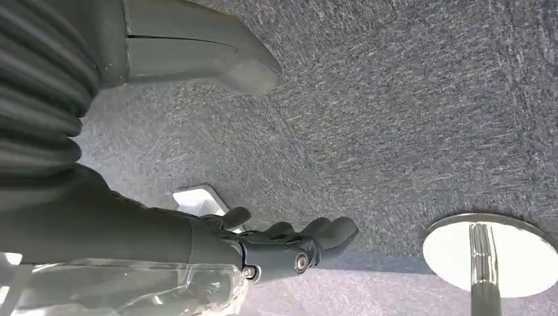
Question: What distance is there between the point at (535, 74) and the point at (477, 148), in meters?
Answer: 0.182 m or so.

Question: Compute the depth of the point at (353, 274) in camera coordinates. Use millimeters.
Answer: Around 1159 mm.

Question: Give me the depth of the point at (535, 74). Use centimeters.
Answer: That's 51.3 cm.

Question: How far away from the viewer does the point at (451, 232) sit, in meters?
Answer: Depth: 0.774 m.

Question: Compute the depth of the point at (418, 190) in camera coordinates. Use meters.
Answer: The depth is 0.776 m.

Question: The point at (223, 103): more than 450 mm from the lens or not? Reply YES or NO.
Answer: YES

